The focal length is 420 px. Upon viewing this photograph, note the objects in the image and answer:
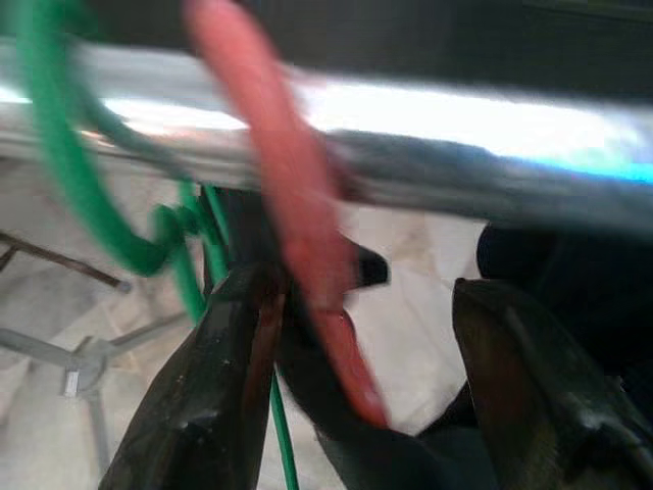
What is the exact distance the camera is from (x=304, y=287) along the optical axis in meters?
0.090

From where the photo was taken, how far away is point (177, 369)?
0.210 ft

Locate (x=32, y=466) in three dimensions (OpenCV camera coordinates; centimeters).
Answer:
(-56.4, 42.4, 78.2)

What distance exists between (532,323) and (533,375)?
0.011m

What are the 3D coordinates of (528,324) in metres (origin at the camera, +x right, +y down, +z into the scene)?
(0.035, 0.014, 0.072)

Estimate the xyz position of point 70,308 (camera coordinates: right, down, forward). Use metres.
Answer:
(-0.569, 0.145, 0.906)

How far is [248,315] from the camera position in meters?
0.073

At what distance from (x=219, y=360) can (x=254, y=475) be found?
0.023 metres

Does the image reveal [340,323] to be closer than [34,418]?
Yes

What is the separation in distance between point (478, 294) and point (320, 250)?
35 millimetres

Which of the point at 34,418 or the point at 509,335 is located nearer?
the point at 509,335

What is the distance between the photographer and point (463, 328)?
9.5 cm

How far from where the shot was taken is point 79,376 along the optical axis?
54.6 centimetres

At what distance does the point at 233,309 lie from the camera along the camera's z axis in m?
0.073

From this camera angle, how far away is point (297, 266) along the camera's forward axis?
3.43 inches

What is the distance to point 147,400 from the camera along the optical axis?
6.3 centimetres

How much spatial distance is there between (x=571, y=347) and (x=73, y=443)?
0.978 meters

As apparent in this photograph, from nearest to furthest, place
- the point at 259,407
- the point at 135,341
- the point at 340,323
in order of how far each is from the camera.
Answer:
the point at 259,407 < the point at 340,323 < the point at 135,341

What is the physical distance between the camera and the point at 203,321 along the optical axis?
0.072 meters

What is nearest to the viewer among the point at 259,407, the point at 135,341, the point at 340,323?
the point at 259,407

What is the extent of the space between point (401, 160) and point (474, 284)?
35 mm

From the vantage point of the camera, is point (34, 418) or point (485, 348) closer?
point (485, 348)

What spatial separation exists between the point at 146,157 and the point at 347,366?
65mm
